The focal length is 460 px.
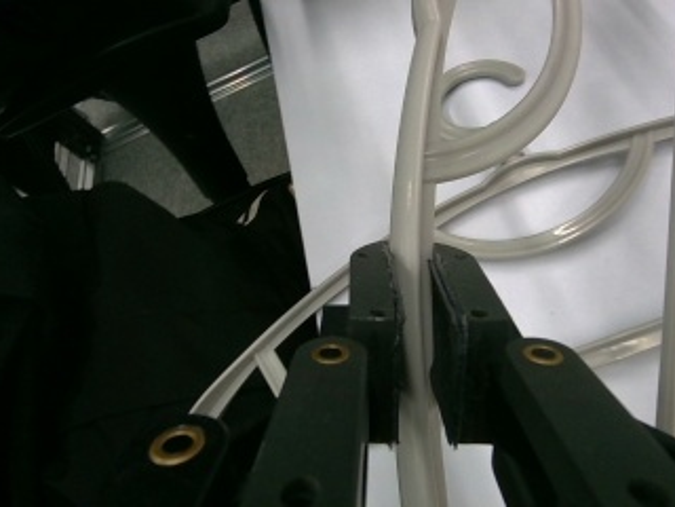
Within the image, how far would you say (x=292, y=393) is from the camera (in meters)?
0.066

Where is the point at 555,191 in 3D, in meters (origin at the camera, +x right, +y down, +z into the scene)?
(0.108, -0.031, 0.219)

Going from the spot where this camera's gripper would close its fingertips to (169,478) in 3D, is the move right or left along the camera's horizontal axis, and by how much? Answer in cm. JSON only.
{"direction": "left", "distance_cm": 3.6}

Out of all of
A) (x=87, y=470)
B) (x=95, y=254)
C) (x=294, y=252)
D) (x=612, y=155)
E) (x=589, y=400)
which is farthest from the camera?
(x=294, y=252)

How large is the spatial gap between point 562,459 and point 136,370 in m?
0.273

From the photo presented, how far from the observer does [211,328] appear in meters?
0.301

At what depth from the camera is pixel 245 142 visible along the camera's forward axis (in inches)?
52.14

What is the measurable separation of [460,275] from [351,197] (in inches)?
6.60

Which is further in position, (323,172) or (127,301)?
(127,301)

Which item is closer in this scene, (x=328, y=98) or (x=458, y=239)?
(x=458, y=239)

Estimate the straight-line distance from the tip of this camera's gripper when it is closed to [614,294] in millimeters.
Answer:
130

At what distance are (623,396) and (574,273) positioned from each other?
0.179ft

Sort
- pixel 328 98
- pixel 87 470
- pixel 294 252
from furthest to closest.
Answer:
pixel 294 252
pixel 328 98
pixel 87 470

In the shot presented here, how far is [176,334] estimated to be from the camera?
0.294 metres

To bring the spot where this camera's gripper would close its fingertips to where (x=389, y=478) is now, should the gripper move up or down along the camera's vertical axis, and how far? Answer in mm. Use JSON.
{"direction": "down", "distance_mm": 87}

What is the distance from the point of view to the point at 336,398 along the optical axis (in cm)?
6.4

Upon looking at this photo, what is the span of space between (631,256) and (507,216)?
58mm

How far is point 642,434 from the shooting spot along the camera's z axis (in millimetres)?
54

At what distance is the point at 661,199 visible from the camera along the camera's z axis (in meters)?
0.199

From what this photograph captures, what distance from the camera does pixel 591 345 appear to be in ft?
0.602

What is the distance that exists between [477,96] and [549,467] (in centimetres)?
24.3

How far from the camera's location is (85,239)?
1.107ft

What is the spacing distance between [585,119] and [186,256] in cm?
26.8

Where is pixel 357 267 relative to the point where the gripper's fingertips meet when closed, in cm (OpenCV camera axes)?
(-1.1, -0.5, 0.2)

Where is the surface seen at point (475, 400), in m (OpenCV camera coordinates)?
(0.025, 0.026, 0.079)

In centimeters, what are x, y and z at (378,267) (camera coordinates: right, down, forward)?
(1.0, 0.3, 11.3)

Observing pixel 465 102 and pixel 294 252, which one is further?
pixel 294 252
